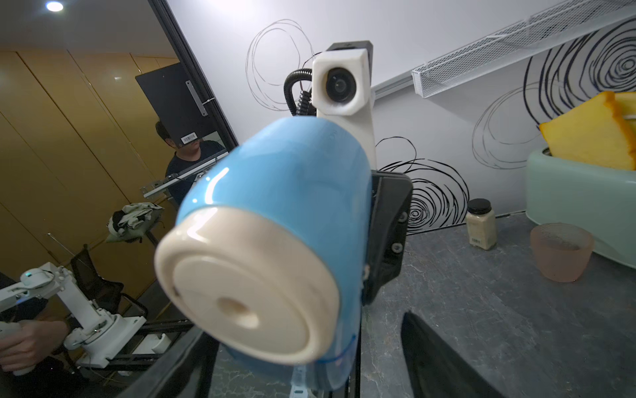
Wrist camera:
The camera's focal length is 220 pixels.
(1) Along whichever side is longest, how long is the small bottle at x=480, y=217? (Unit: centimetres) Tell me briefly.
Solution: Measured along its longest side, the small bottle at x=480, y=217 is about 11.2 cm.
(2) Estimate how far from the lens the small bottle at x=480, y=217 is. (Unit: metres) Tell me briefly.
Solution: The depth of the small bottle at x=480, y=217 is 0.485 m.
